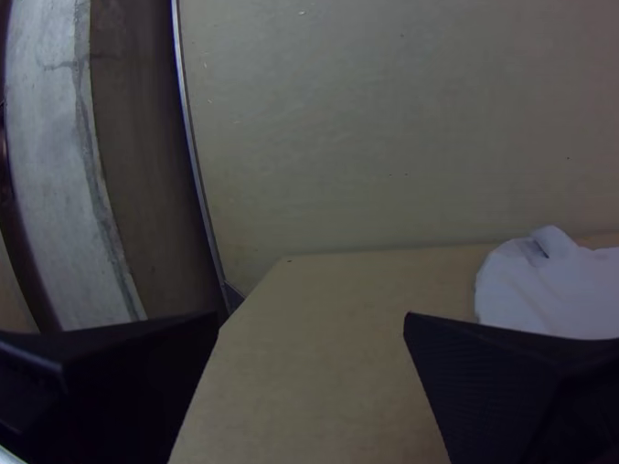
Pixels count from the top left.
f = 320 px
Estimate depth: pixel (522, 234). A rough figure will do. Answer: 0.50 m
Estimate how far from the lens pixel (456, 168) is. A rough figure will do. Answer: 0.50 m
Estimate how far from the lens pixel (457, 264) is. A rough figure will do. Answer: 0.45 m
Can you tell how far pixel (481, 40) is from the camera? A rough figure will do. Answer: 0.42 m
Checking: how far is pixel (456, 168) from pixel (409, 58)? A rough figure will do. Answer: 0.21 m
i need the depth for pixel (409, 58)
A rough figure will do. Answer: 0.47 m
